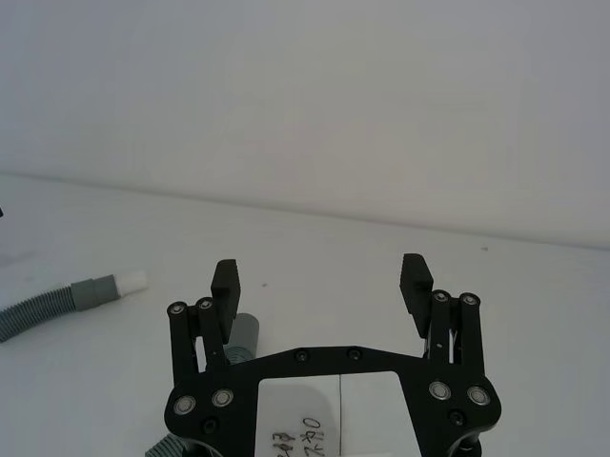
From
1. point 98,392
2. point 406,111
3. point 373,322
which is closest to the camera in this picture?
point 98,392

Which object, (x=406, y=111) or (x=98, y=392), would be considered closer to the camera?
(x=98, y=392)

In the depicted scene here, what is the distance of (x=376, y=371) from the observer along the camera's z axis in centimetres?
11.0

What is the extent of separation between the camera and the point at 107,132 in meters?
0.508

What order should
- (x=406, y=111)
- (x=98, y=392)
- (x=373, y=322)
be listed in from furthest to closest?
1. (x=406, y=111)
2. (x=373, y=322)
3. (x=98, y=392)

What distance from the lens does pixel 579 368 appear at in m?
0.313

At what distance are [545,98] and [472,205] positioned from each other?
0.138 metres

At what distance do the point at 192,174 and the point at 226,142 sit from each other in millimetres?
75

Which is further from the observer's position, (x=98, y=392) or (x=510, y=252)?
(x=510, y=252)

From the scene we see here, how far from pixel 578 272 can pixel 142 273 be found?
47.0 cm

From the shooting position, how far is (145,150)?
0.516 meters

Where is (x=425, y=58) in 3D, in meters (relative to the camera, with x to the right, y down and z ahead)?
(0.125, -0.179, 0.391)

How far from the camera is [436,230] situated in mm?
479

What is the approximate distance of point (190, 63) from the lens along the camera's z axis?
447mm

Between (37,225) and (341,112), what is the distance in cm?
38.6

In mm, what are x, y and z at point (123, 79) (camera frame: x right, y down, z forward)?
(-234, -190, 473)

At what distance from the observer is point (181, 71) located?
17.92 inches

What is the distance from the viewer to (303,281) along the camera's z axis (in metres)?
0.382

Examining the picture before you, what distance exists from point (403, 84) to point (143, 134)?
1.124ft

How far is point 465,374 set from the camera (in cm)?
11.0

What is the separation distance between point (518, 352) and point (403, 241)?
172 mm

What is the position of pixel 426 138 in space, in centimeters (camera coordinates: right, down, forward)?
(14.0, -10.5, 43.6)
